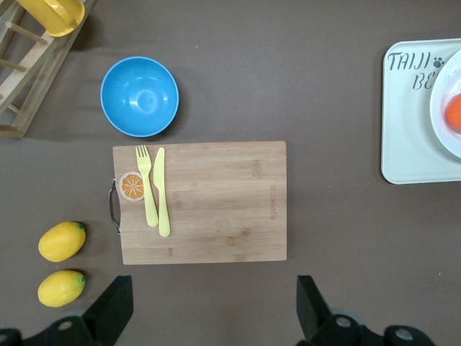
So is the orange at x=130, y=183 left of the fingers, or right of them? left
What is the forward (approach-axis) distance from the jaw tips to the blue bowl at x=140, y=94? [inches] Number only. 14.5
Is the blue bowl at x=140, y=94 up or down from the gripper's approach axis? up
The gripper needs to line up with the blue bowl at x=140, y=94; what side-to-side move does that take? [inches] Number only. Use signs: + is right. -6.4
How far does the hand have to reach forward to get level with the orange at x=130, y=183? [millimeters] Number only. 373
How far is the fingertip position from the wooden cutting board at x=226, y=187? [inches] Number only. 14.9
